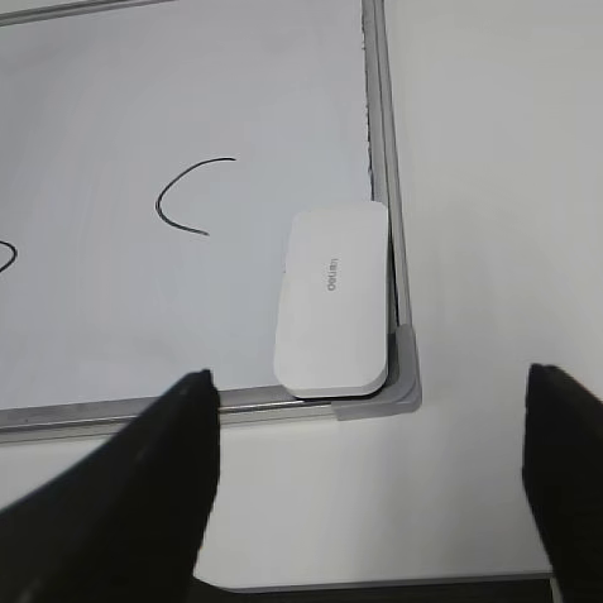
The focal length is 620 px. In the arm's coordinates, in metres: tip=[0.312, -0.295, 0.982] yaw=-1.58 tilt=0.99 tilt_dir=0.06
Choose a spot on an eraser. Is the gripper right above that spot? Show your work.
Eraser: pixel (334, 300)
Going straight down, the gripper lands at: (406, 558)
Gap right in the picture ≈ -0.031 m
Gap up in the picture ≈ 0.126 m
Picture right, in the arm's axes = (cos(yaw), sin(yaw)) = (cos(-1.58), sin(-1.58)) = (-0.009, -1.000)
Picture up, in the arm's axes = (-sin(yaw), cos(yaw)) = (1.000, -0.009)
Move = gap right * picture right + gap up * picture up = -0.031 * (-0.009, -1.000) + 0.126 * (1.000, -0.009) = (0.126, 0.030) m
Target = tip + move = (0.312, -0.295) + (0.126, 0.030) = (0.438, -0.265) m
Distance to move = sqrt(0.126^2 + 0.030^2) = 0.130 m
Lined up (within 0.02 m)? 0.130 >= 0.02, so no
